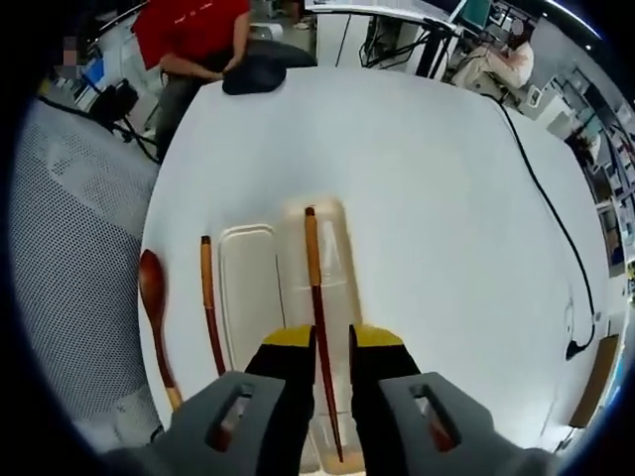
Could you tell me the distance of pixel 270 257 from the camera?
16.3cm

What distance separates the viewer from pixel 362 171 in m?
0.194

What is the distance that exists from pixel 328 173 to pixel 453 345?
198 millimetres

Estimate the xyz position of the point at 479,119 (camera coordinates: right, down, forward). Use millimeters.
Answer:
(260, -194, 250)

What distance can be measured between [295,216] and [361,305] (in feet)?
0.297

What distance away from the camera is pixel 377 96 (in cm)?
24.0

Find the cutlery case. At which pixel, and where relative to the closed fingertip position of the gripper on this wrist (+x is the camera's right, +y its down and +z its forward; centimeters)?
(332, 257), offset (-0.7, -3.6, 3.3)

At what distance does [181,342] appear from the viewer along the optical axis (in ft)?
0.438

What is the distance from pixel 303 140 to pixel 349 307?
16.9 centimetres

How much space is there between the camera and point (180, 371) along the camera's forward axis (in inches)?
4.85

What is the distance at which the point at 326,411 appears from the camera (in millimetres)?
118

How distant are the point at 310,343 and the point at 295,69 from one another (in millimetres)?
362

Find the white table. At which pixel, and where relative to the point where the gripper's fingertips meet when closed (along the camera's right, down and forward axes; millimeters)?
[427, 198], offset (86, -88, 60)

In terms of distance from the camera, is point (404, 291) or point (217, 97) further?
point (217, 97)

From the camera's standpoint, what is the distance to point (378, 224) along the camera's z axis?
0.177m

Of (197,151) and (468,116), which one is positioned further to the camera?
(468,116)

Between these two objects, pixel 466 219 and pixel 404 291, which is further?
pixel 466 219

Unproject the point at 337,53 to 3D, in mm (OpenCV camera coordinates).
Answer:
(91, -1661, 1411)

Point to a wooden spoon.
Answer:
(155,317)

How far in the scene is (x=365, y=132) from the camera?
0.213 m
